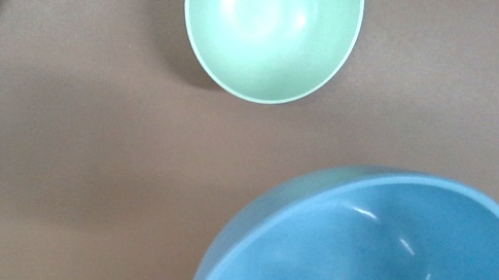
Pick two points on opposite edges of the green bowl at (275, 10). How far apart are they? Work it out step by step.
Physical span: about 13.3 cm
Edge pixels: (186, 23), (360, 23)
Apparent span = 360 - 186 = 174 px
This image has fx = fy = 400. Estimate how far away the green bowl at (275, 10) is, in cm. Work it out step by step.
Distance from the camera = focal length * physical span / apparent span = 400 * 13.3 / 174 = 30.6 cm
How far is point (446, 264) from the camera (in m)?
0.173
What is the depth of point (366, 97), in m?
0.383
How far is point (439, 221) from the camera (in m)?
0.164
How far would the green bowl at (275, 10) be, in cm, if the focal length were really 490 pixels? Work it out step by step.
Distance from the camera = focal length * physical span / apparent span = 490 * 13.3 / 174 = 37.5 cm
